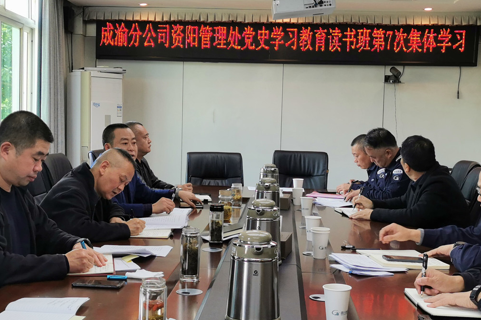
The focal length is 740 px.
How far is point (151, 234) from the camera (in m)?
3.68
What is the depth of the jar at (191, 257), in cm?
254.2
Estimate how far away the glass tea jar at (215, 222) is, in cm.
333.6
